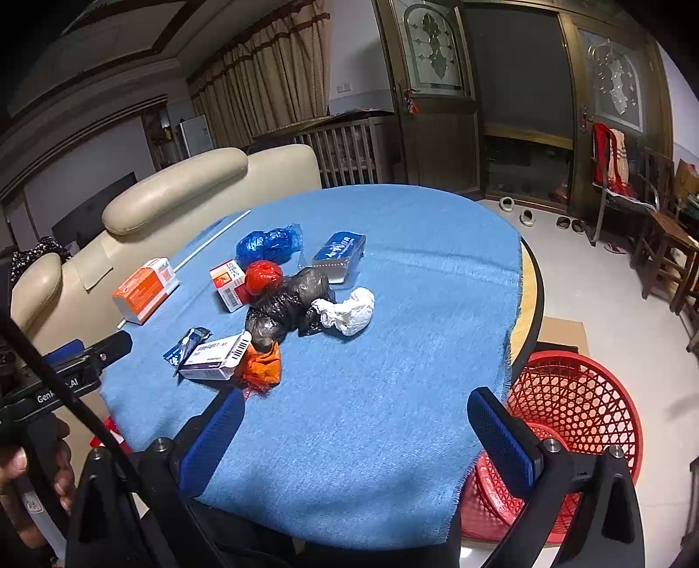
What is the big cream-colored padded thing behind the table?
It's a sofa.
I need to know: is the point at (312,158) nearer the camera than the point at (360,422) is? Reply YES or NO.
NO
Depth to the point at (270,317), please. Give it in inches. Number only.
11.8
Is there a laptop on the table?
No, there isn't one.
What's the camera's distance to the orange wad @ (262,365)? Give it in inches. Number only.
9.9
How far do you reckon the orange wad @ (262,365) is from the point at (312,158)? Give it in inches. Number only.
41.9
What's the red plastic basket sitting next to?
It's on the floor next to the round table.
